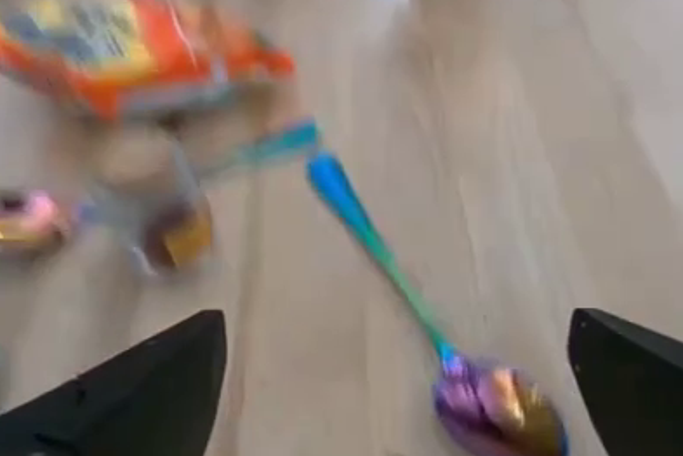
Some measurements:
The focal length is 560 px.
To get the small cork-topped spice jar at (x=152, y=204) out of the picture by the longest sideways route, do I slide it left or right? right
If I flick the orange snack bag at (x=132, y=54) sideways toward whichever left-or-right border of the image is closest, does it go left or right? left
